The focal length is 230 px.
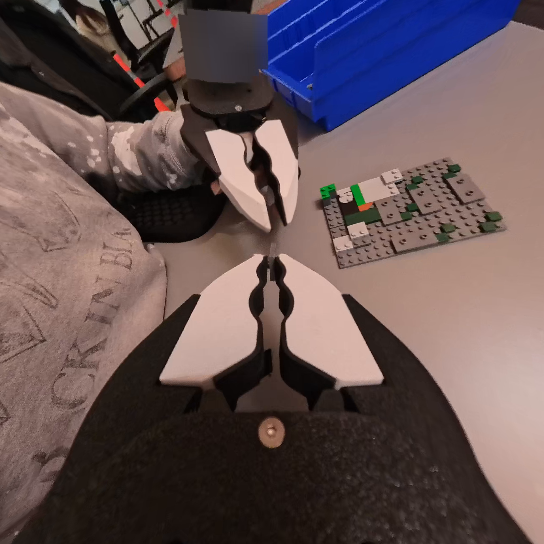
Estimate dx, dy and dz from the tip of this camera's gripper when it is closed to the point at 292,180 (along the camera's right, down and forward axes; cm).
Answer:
(1.6, -6.4, 3.6)

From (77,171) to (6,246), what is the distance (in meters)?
0.19

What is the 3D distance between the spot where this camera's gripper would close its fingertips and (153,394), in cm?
9.8

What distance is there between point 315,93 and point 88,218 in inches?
11.61

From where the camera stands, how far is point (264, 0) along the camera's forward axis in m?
0.58

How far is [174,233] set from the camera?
0.31m

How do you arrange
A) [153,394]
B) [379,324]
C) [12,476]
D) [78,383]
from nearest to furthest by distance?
[153,394]
[379,324]
[12,476]
[78,383]

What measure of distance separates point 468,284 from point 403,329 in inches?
2.32

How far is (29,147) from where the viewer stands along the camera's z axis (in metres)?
0.23

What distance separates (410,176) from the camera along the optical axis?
233mm

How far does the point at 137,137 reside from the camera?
0.31 m

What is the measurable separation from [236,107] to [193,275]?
0.18 m

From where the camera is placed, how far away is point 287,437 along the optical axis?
4.9cm

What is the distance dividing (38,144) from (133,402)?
32.1 cm

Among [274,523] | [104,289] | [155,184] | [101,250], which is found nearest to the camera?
[274,523]

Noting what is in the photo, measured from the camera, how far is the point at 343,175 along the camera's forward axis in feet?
0.89

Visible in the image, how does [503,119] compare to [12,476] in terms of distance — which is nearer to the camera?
[12,476]

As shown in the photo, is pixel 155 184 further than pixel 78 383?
Yes

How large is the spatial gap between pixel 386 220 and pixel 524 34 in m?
0.32

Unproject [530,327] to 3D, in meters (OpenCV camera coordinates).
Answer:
(0.166, 0.036, 0.147)

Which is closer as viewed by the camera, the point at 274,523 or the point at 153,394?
the point at 274,523

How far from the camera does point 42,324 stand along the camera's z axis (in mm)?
172

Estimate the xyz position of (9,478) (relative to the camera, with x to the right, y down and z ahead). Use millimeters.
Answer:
(-165, 130, 143)

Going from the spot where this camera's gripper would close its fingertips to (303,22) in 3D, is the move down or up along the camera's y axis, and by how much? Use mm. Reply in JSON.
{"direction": "up", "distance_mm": 396}

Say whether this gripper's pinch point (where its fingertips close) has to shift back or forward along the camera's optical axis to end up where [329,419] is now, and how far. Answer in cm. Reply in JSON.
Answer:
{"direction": "back", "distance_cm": 9.3}

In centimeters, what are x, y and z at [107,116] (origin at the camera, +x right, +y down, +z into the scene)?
(-54.8, -51.6, 76.0)

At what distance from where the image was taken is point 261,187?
222mm
